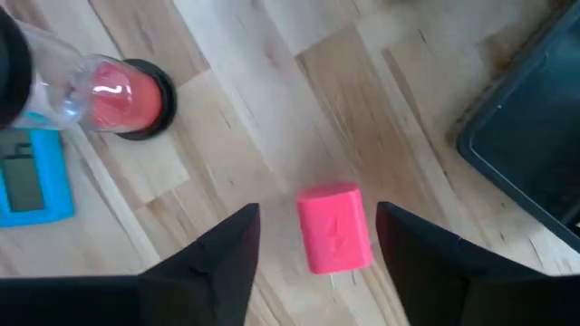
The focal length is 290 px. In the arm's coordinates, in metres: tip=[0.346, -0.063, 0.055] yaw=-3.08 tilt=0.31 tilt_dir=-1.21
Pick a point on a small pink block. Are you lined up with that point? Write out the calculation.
Small pink block: at (335, 227)
Spot straight below the gripper: (324, 196)
Offset right in the image ≈ 0.006 m
Offset up in the image ≈ -0.015 m
Image right, in the arm's axes = (cos(yaw), sin(yaw)) = (cos(-3.08), sin(-3.08)) = (-0.998, -0.062)
Image up, in the arm's axes = (-sin(yaw), cos(yaw)) = (0.062, -0.998)
Move = offset right × image right + offset up × image up = 0.006 × (-0.998, -0.062) + (-0.015) × (0.062, -0.998) = (-0.007, 0.015) m
Target = tip + move = (0.346, -0.063) + (-0.007, 0.015) = (0.339, -0.048) m
Length of the move = √((-0.007)² + 0.015²) = 0.017 m
Lined up (within 0.02 m)? 0.017 < 0.02, so yes
